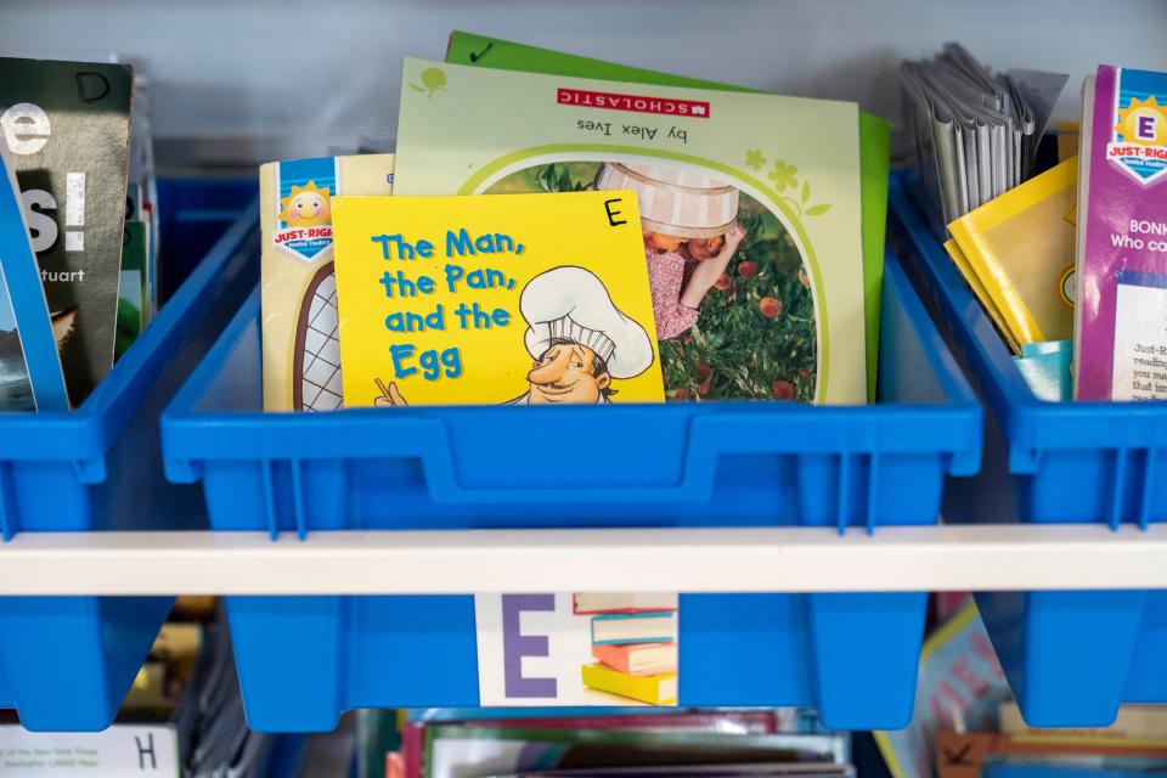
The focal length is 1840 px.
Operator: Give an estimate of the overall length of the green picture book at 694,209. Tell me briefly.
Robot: It measures roughly 0.222 m.
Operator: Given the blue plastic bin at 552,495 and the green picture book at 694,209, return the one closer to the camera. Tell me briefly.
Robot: The blue plastic bin sits closer.
